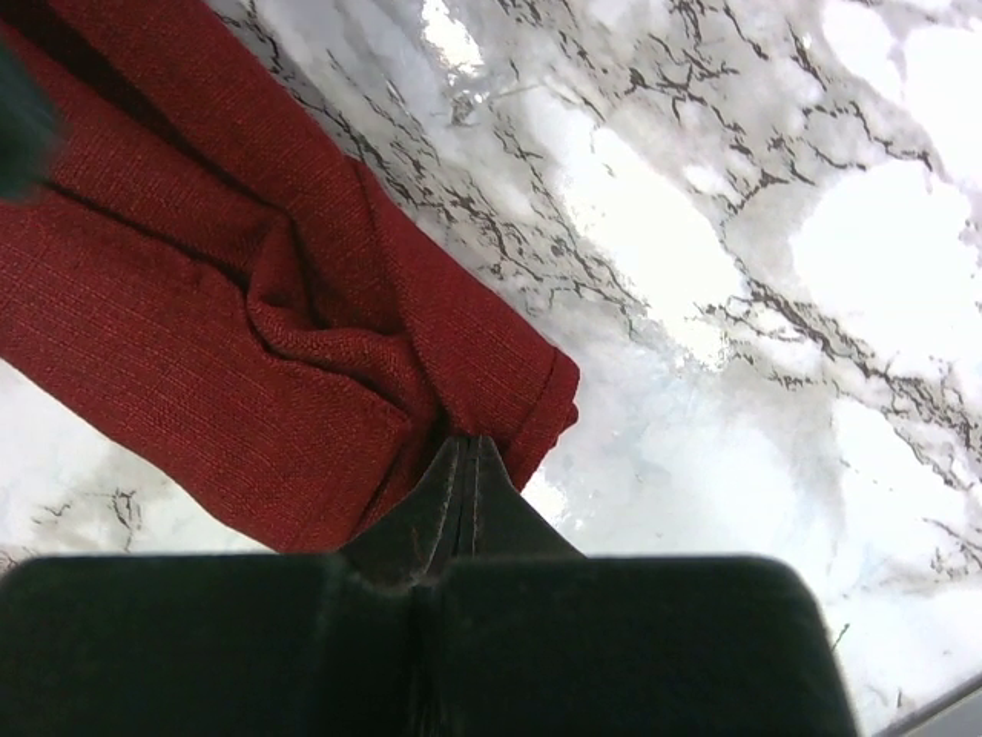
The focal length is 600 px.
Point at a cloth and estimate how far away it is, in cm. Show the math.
Position in the image: (220, 290)
Edge pixels: (91, 421), (346, 157)
Span in the image = √((346 - 91)² + (421 - 157)²) = 367 px
True span ≈ 9.0 cm
Depth = focal length · true span / span in the image = 600 · 9.0 / 367 = 14.7 cm
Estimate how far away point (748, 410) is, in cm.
17.2
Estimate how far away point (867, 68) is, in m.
0.14
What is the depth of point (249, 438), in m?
0.15
